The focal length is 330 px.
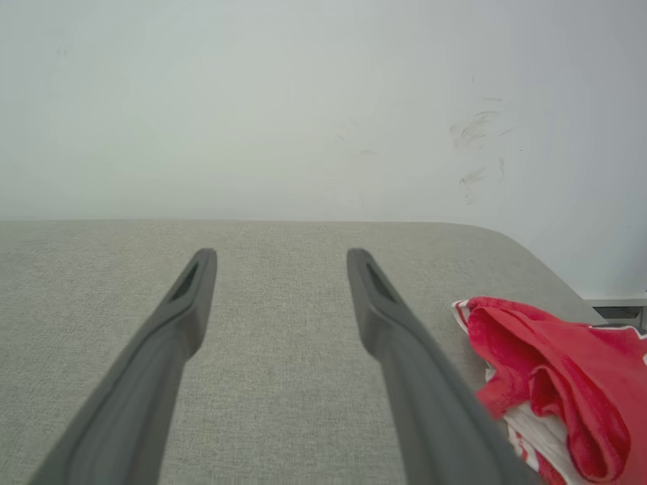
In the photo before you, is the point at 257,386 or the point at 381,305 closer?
the point at 381,305

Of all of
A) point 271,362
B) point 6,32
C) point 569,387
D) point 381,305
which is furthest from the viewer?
point 6,32

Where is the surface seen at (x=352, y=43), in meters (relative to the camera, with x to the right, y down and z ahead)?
(0.047, -0.327, 0.541)

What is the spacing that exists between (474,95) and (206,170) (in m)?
0.500

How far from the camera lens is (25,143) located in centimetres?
56.6

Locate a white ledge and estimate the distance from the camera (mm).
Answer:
(618, 302), 839 mm

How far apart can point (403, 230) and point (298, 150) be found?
0.253 m

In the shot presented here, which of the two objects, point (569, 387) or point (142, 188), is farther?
point (142, 188)

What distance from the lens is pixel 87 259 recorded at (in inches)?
14.82

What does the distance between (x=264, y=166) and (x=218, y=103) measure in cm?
14.0

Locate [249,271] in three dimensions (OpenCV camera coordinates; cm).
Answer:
(-8.6, 3.3, 37.6)

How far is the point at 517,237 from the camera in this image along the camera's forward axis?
0.740m

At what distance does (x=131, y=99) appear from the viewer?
0.549 m

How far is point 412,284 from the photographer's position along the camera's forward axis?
1.244ft

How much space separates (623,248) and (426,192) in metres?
0.472

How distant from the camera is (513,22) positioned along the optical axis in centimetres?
54.5

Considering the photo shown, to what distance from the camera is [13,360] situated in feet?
0.794

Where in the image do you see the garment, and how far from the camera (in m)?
(584, 383), 0.227 m

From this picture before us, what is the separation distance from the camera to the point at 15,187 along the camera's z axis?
60.6cm
